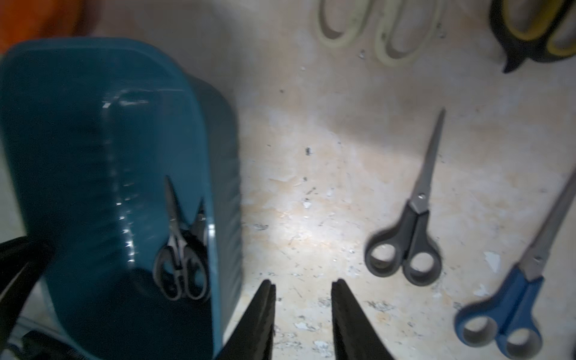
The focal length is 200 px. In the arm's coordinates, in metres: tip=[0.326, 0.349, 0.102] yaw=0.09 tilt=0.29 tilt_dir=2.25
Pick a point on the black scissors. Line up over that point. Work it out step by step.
Black scissors: at (406, 236)
Spot straight below the gripper: (309, 214)
Gap right in the picture ~ 0.083 m
Gap up in the picture ~ -0.012 m
Picture right, in the arm's axes = (cos(yaw), sin(yaw)) = (cos(0.09), sin(0.09)) = (0.996, 0.090)
Picture up, in the arm's axes = (-sin(yaw), cos(yaw)) = (-0.090, 0.996)
Move = gap right * picture right + gap up * picture up = 0.083 * (0.996, 0.090) + (-0.012) * (-0.090, 0.996) = (0.084, -0.004) m
Target = tip + move = (0.326, 0.349) + (0.084, -0.004) = (0.410, 0.345) m
Distance to move = sqrt(0.084**2 + (-0.004)**2) = 0.084 m
Lined up before the move (within 0.02 m)? 0.084 >= 0.02, so no
